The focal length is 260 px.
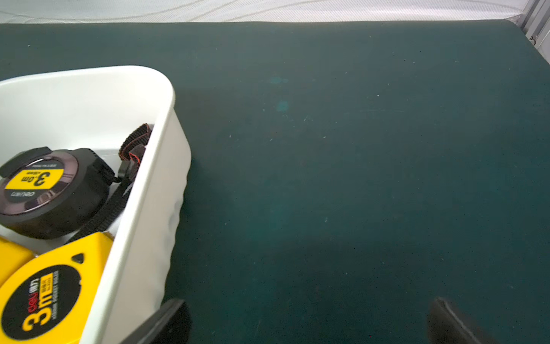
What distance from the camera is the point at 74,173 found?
189 mm

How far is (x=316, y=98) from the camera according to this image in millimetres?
276

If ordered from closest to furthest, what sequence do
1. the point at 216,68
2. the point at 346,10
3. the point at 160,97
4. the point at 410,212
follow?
the point at 410,212 → the point at 160,97 → the point at 216,68 → the point at 346,10

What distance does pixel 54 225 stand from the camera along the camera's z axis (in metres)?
0.19

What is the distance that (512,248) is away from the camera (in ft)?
0.53

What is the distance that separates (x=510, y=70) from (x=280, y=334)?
0.36 meters

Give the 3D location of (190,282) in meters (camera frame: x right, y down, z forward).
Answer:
(-0.054, 0.068, 0.174)

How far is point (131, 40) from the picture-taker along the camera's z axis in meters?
0.39

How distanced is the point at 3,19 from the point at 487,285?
73.2cm

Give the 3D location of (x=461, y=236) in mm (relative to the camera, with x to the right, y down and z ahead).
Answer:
(134, 43, 169)

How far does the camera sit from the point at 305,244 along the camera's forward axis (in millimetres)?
180

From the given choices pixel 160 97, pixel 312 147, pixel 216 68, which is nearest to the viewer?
pixel 160 97

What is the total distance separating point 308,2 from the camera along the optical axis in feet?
1.19

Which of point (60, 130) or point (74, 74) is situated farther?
point (60, 130)

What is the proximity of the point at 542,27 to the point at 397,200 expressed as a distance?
328 millimetres

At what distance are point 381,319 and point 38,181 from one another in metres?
0.24

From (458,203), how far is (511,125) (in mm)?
116

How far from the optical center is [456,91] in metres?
0.26

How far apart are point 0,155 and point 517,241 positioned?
1.308ft

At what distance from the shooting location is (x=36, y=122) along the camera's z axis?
0.804 ft

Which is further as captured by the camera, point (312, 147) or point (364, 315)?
point (312, 147)

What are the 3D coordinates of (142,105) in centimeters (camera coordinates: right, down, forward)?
(-11.1, -5.3, 23.0)
